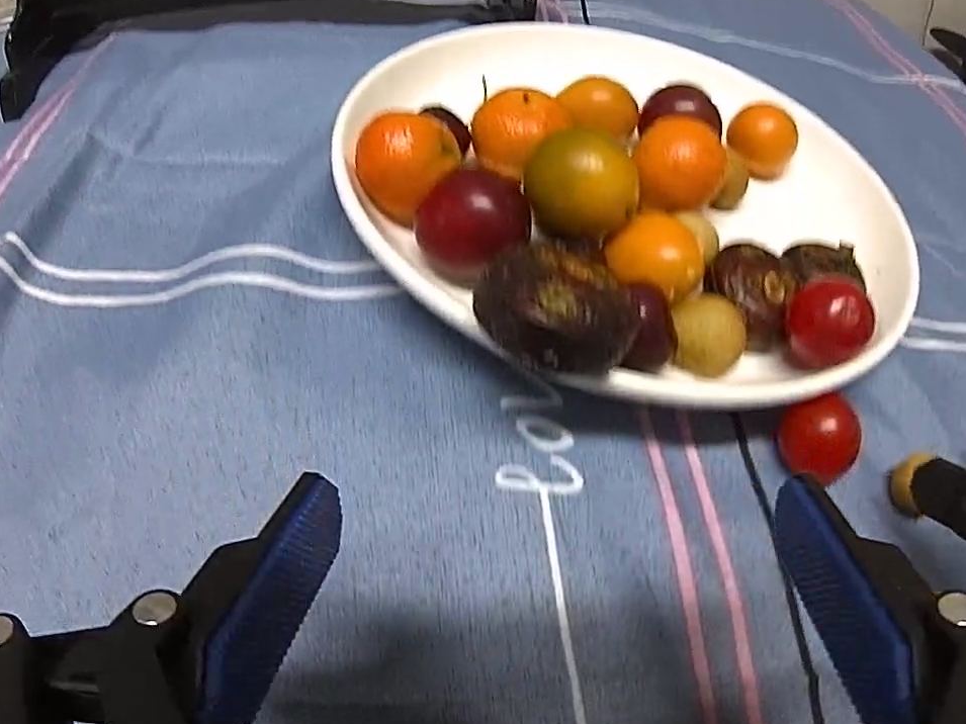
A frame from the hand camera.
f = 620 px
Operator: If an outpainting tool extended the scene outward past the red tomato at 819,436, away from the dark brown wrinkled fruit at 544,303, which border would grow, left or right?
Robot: Right
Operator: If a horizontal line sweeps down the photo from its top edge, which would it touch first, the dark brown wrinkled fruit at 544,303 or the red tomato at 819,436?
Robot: The dark brown wrinkled fruit
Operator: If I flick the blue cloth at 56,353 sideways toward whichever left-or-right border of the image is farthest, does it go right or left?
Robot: Right
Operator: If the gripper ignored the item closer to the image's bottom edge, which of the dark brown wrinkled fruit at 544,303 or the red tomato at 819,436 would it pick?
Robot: The dark brown wrinkled fruit
